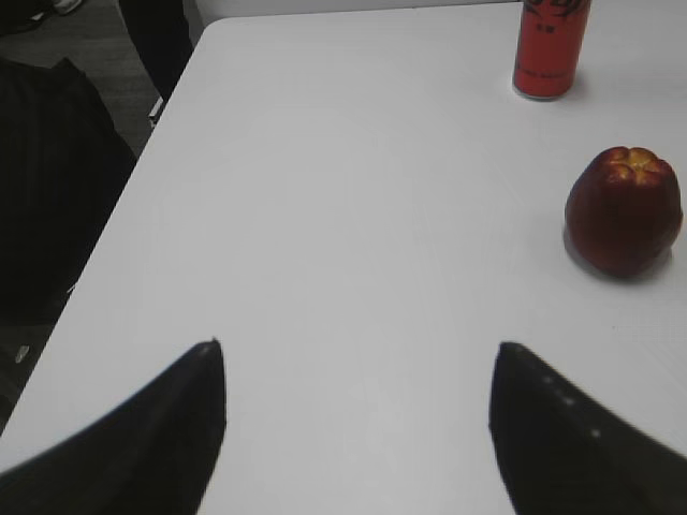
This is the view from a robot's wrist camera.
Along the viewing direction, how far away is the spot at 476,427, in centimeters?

32

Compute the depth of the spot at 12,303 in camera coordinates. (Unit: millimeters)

948

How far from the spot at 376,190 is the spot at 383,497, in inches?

9

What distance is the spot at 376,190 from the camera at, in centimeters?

44

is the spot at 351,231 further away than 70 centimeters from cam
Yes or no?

No.

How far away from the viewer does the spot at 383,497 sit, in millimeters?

301

